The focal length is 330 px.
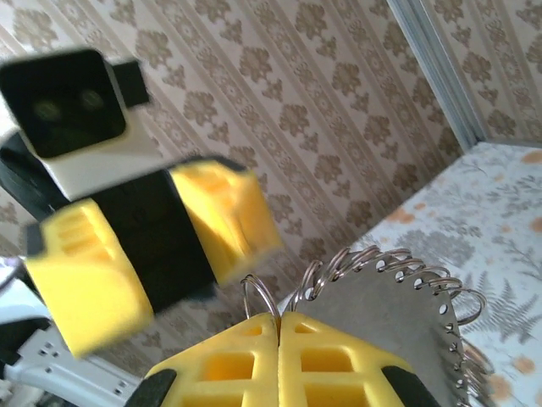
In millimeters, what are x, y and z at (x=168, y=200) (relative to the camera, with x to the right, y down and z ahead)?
(-53, -1, 165)

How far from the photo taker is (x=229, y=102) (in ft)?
2.19

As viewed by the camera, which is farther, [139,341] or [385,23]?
[139,341]

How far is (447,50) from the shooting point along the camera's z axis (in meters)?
0.69

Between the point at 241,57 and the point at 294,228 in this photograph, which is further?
the point at 294,228

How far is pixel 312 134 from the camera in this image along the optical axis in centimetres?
71.9

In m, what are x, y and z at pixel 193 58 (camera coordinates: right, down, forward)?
(-0.154, -0.278, 0.634)

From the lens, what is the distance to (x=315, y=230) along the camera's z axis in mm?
780

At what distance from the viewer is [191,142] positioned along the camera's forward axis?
67.2cm

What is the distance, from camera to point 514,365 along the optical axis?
36.6cm

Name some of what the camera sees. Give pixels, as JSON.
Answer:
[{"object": "keyring", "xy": [257, 292]}]

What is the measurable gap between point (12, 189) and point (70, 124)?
4.23 inches

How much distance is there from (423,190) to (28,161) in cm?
71.8

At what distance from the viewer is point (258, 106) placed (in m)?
0.68

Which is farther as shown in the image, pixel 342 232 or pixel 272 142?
pixel 342 232

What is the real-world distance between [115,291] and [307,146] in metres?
0.66

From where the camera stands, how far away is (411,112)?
2.469ft

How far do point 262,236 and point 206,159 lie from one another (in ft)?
0.21
